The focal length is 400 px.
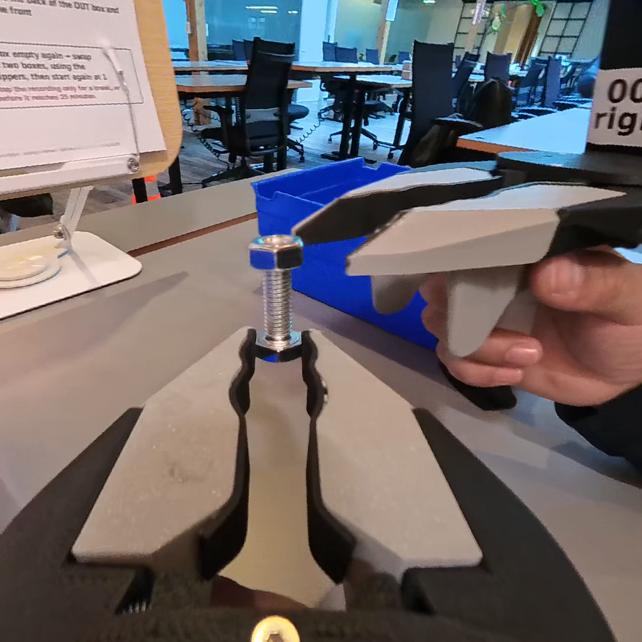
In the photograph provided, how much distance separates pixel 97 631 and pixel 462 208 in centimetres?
13.3

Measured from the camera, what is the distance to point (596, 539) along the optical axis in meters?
0.23

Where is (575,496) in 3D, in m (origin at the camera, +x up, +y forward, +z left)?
(-0.113, 0.258, -0.159)

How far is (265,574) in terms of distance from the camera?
0.614ft

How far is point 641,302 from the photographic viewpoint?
0.18 m

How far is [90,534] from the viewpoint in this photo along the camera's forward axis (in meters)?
0.06

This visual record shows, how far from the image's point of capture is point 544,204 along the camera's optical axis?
5.31 inches

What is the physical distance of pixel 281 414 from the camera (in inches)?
11.21

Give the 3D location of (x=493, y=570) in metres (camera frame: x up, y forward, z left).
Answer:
(-0.039, 0.061, -0.026)

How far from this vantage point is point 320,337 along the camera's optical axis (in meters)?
0.12

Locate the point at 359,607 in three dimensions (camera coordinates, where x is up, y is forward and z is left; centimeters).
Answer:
(-4.1, 5.3, -0.5)

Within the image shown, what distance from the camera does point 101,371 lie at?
0.30m

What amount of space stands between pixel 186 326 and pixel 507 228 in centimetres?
30.2

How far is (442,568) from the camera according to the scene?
0.06 meters
